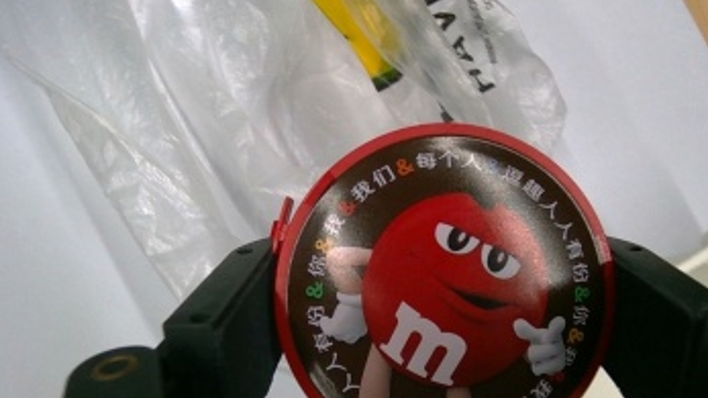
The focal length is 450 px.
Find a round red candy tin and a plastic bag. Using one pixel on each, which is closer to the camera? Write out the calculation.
Round red candy tin: pixel (443, 282), depth ~ 8.1 cm
Plastic bag: pixel (215, 98), depth ~ 26.0 cm
Compare the depths: 8.1 < 26.0
Closer to the camera: round red candy tin
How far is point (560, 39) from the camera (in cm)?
30.2
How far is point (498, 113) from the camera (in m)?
0.231
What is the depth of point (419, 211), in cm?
8.1
